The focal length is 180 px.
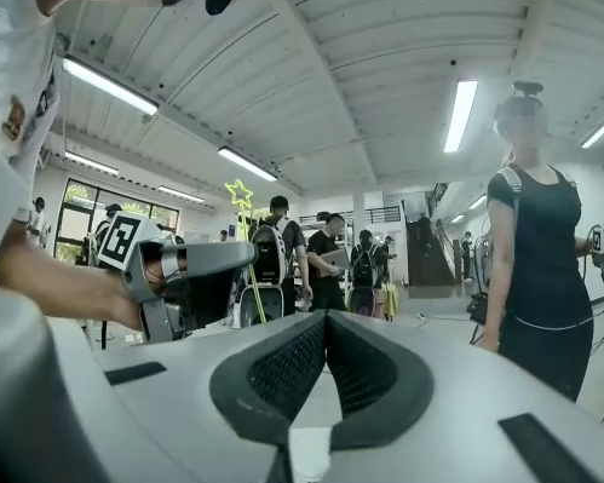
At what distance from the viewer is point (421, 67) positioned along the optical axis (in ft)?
3.51

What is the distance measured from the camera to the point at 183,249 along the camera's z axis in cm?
19.8

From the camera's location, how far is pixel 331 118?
204.4 centimetres

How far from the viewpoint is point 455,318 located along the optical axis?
2414mm

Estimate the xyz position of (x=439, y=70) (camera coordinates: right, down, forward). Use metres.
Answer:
(1.350, -1.711, 1.033)

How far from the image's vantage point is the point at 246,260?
0.716 ft

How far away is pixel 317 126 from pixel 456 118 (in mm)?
1753

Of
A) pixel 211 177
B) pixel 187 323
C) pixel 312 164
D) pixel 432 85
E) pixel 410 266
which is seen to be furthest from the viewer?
pixel 410 266

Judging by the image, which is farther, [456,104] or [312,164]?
[312,164]

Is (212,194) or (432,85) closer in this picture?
(432,85)

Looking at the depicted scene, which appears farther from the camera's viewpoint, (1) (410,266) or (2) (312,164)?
(1) (410,266)

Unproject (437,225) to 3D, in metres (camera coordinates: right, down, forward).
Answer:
(3.842, -0.371, 4.321)

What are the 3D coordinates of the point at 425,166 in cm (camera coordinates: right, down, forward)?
(240.2, -144.3, 286.8)

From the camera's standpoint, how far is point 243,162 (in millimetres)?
2578

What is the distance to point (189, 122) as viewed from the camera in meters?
2.05

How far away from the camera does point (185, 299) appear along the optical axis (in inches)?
8.16

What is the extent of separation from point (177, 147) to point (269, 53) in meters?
2.39

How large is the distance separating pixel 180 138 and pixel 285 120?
177.9 centimetres

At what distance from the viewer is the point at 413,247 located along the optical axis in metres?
4.57

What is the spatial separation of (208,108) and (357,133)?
6.657ft

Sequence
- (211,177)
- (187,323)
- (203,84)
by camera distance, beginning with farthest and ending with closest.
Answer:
(211,177), (203,84), (187,323)

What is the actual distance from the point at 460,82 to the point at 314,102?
5.195 feet

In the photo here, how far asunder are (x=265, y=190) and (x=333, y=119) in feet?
9.26
